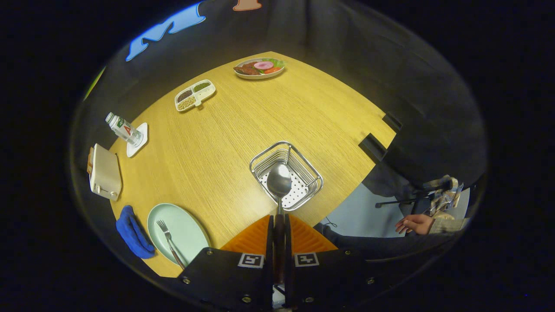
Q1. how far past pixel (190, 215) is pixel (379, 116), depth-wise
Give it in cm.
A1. 16.3 cm.

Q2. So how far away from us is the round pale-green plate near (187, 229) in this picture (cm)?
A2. 21.7 cm.

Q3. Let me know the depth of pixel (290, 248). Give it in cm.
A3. 7.9 cm.

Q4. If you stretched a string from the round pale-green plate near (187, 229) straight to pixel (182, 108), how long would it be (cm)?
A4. 42.8 cm.

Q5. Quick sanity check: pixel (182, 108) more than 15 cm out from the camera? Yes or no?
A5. Yes.

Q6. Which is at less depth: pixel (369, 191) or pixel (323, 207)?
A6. Pixel (323, 207).

